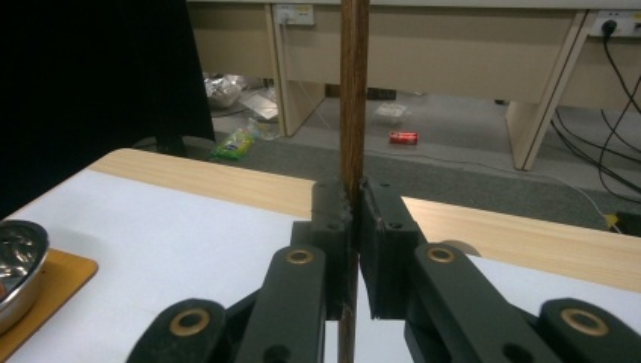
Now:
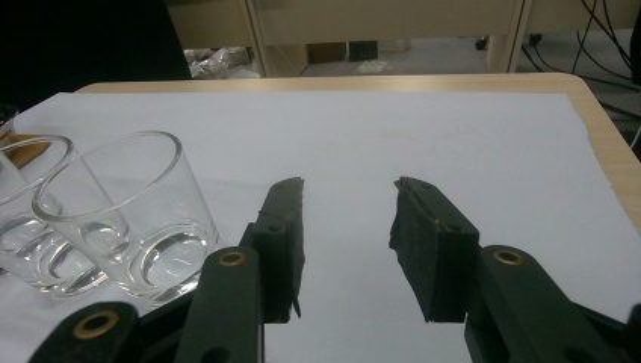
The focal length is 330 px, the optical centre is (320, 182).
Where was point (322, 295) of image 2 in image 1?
out of view
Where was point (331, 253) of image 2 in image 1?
out of view
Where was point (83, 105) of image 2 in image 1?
[115, 198]
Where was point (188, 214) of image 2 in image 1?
out of view
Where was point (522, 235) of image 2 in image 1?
out of view
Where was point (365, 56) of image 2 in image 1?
[383, 96]
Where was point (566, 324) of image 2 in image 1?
on the gripper
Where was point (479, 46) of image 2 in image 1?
[500, 101]
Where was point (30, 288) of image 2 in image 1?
out of view
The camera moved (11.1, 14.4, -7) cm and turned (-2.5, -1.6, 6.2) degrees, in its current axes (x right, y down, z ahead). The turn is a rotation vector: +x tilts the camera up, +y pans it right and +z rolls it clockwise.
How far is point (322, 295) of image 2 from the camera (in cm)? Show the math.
In image 1: out of view, so can't triangulate
Depth ~ 19.1 cm
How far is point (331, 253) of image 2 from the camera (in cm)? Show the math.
In image 1: out of view, so can't triangulate
Depth ~ 21.4 cm
